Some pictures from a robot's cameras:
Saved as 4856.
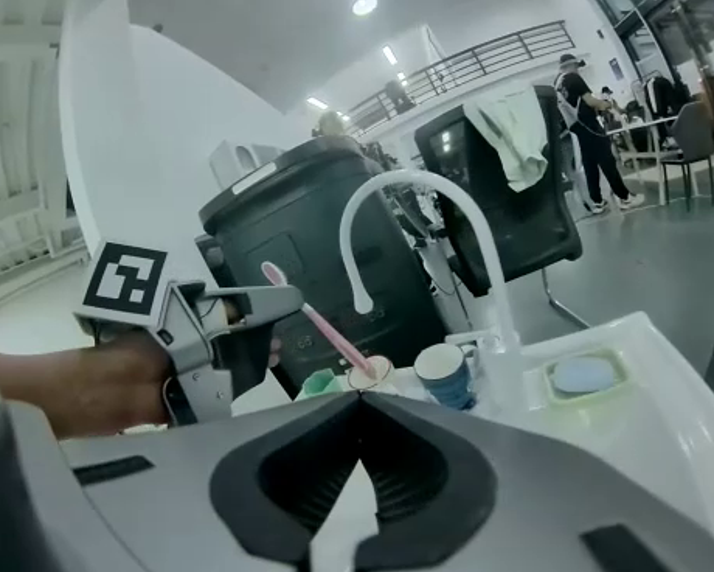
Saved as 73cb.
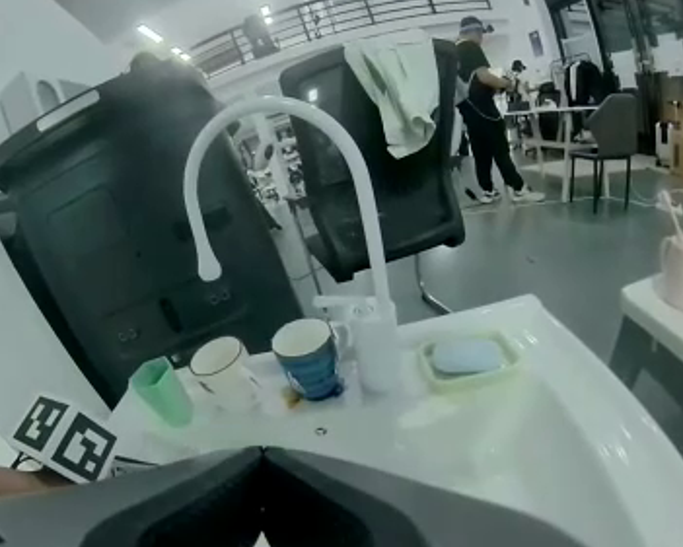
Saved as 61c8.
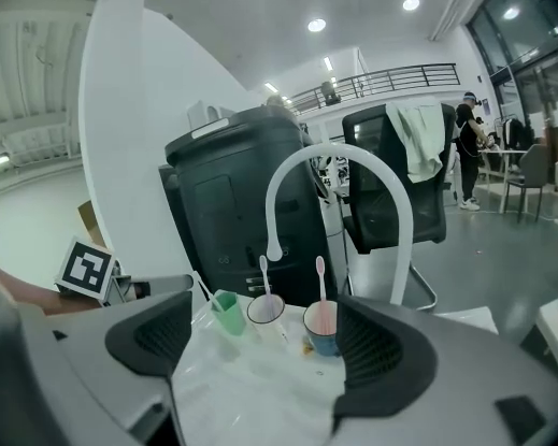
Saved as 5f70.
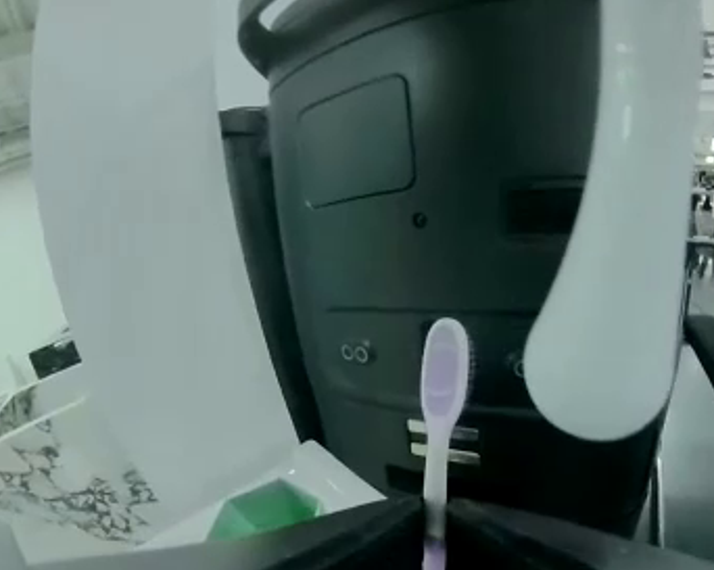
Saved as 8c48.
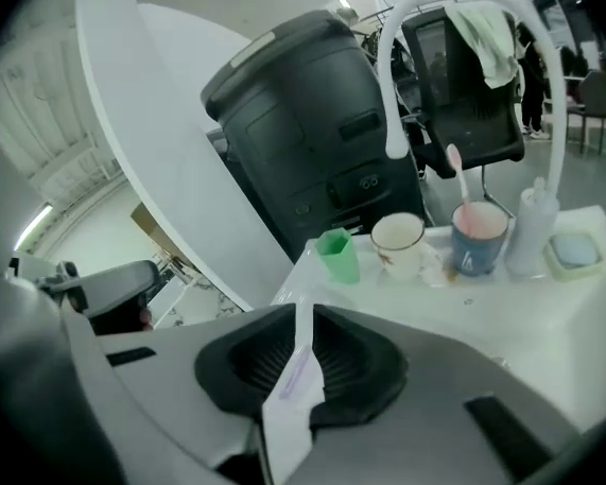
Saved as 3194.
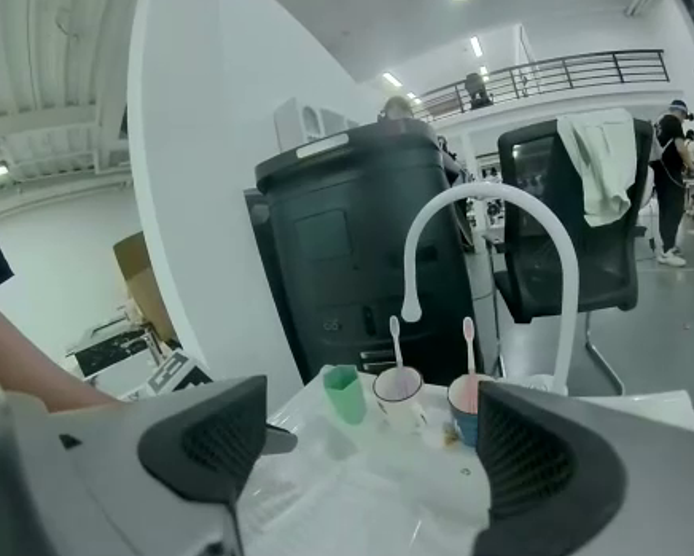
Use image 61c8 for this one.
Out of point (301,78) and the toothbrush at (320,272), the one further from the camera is point (301,78).
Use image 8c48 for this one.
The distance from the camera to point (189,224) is 0.370 m.
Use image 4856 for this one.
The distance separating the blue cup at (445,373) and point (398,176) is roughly 0.260 m.
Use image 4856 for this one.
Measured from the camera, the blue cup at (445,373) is 0.297 m away.
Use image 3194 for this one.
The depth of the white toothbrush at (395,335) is 0.388 m.
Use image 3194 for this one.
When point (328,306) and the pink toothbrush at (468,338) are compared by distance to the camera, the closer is the pink toothbrush at (468,338).
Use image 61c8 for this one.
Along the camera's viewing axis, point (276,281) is 0.608 m out.
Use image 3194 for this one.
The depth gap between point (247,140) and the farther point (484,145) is 2.714 m.
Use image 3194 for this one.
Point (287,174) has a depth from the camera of 0.575 m.
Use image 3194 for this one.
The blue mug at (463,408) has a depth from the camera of 0.266 m.
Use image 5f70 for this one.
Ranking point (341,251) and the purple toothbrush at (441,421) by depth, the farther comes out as point (341,251).
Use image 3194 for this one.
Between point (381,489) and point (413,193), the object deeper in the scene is point (413,193).
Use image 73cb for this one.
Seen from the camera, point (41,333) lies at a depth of 0.397 m.
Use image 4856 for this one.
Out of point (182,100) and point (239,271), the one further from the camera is point (182,100).
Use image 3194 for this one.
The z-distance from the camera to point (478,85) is 3.828 m.
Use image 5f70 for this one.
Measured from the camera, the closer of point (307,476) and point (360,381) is point (307,476).
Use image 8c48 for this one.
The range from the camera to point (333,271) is 0.282 m.
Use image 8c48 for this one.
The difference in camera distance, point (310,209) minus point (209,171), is 0.122 m.
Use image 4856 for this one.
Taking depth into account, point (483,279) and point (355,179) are 0.539 m apart.
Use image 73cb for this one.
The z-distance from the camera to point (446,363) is 0.362 m.
